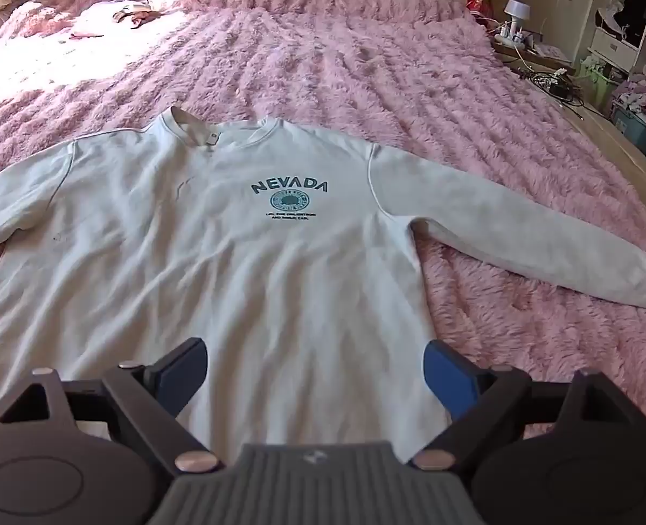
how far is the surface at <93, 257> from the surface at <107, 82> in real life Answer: Around 57.8 cm, point to point.
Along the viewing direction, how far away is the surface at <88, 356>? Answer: Somewhere near 30.1 cm.
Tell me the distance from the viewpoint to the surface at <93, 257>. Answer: Maybe 38.5 cm.
